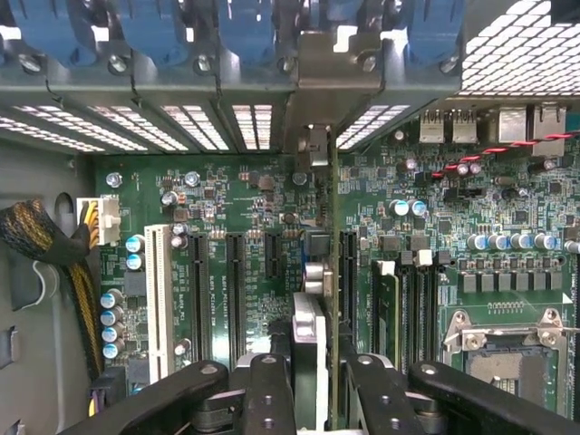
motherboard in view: Yes
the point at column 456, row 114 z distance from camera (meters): 0.185
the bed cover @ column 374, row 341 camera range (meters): Not in this picture
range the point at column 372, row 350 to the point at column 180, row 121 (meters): 0.160
